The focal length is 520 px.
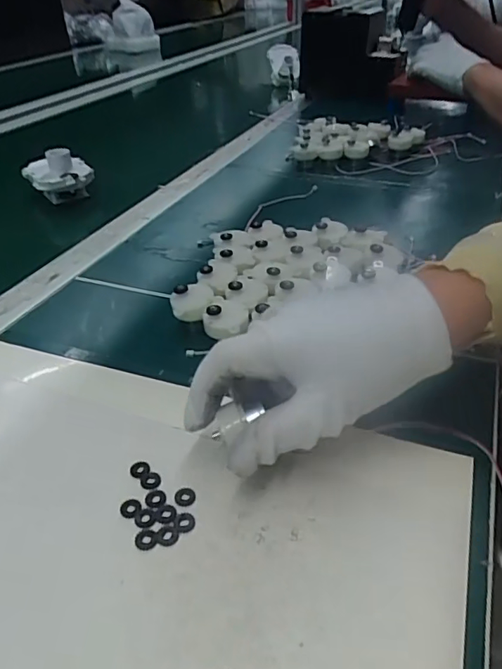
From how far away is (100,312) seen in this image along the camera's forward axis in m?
0.417

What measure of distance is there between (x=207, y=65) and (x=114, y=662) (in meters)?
1.427

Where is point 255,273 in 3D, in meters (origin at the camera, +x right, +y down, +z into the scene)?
(0.004, -0.047, 0.408)

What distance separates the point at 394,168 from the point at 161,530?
0.554 m

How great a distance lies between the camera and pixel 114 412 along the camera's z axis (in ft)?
1.066

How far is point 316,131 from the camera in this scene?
0.716 meters

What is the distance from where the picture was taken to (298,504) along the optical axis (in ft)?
0.870

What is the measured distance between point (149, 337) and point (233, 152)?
45.8cm

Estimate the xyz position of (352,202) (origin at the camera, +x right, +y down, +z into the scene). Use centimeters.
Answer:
(11.3, -14.6, 57.9)

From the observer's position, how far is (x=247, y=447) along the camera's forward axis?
25.8 centimetres

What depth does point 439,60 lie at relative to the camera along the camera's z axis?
84.3 centimetres

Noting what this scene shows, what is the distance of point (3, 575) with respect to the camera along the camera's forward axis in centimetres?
24.1

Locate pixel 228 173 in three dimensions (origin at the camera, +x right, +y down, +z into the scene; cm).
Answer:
(-2.8, -20.4, 66.2)

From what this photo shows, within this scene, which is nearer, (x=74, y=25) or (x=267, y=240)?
(x=267, y=240)

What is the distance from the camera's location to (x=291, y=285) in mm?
379

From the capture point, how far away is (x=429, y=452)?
0.293 metres

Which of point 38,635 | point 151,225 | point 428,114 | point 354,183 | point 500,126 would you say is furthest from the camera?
point 428,114

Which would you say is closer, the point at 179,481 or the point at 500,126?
the point at 179,481

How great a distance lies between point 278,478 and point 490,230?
20.4 cm

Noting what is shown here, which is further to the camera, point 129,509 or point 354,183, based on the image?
point 354,183

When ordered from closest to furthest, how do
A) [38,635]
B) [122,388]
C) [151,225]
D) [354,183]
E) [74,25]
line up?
[38,635]
[122,388]
[151,225]
[354,183]
[74,25]

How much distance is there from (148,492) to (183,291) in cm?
15.9

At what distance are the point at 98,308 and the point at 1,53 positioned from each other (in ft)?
4.610
